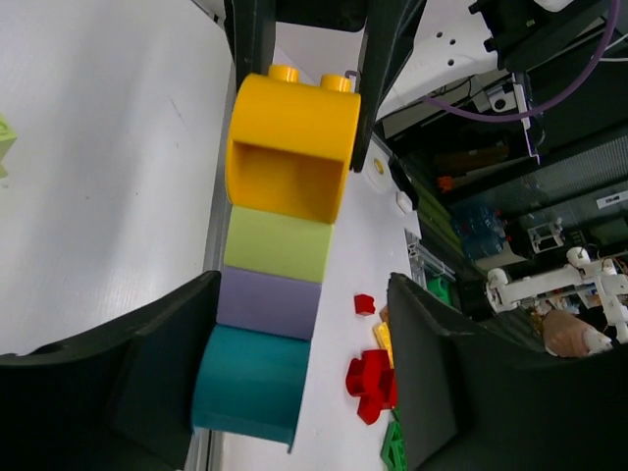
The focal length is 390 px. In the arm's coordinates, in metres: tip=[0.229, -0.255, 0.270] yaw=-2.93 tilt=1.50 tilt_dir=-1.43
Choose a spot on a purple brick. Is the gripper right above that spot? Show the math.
Purple brick: at (256, 301)
Where the gripper would land: (57, 382)
Error right in the image ≈ -0.026 m (as if seen from straight overhead; perspective puts the point's pixel right of the landing spot)
Error up in the image ≈ -0.019 m (as if seen from straight overhead; perspective puts the point's pixel above the landing spot)
Image right, in the arm's axes = (cos(yaw), sin(yaw)) = (cos(-2.93), sin(-2.93)) = (-0.978, -0.210)
Image up, in the arm's axes = (-sin(yaw), cos(yaw)) = (0.210, -0.978)
Move = error right * image right + error up * image up = -0.026 * (-0.978, -0.210) + (-0.019) * (0.210, -0.978) = (0.021, 0.024) m
Target = tip + move = (0.229, -0.255) + (0.021, 0.024) = (0.250, -0.231) m
Distance to move = sqrt(0.021^2 + 0.024^2) = 0.032 m
Lined up (within 0.02 m)? 0.032 >= 0.02, so no
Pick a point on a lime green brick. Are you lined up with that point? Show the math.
Lime green brick: at (267, 242)
Where the gripper would land: (57, 382)
Error right in the image ≈ -0.032 m (as if seen from straight overhead; perspective puts the point's pixel right of the landing spot)
Error up in the image ≈ -0.005 m (as if seen from straight overhead; perspective puts the point's pixel above the landing spot)
Image right, in the arm's axes = (cos(yaw), sin(yaw)) = (cos(-2.93), sin(-2.93)) = (-0.978, -0.210)
Image up, in the arm's axes = (-sin(yaw), cos(yaw)) = (0.210, -0.978)
Move = error right * image right + error up * image up = -0.032 * (-0.978, -0.210) + (-0.005) * (0.210, -0.978) = (0.030, 0.012) m
Target = tip + move = (0.229, -0.255) + (0.030, 0.012) = (0.259, -0.243) m
Distance to move = sqrt(0.030^2 + 0.012^2) = 0.032 m
Lined up (within 0.02 m)? 0.032 >= 0.02, so no
